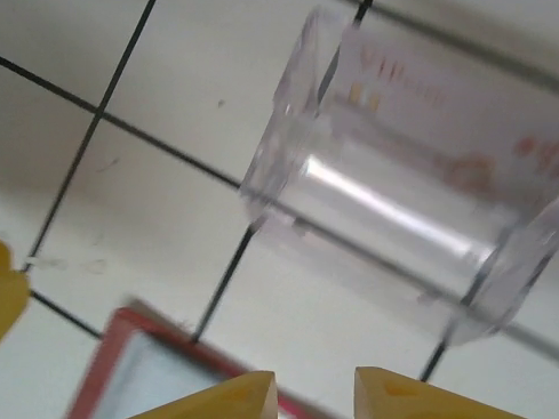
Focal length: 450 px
Depth-wise, which is further back, pixel (50,23) or pixel (301,238)?
Pixel (50,23).

please estimate depth for pixel (15,24)
About 25.2 centimeters.

How far are pixel (15,24) and pixel (117,203) from each other?
About 11.6 centimeters.

What distance is pixel (28,185) from the camera at?
About 24.4 centimeters.

Please compute the straight-line distance between pixel (301,238) and pixel (50,23).
About 17.6 centimeters.

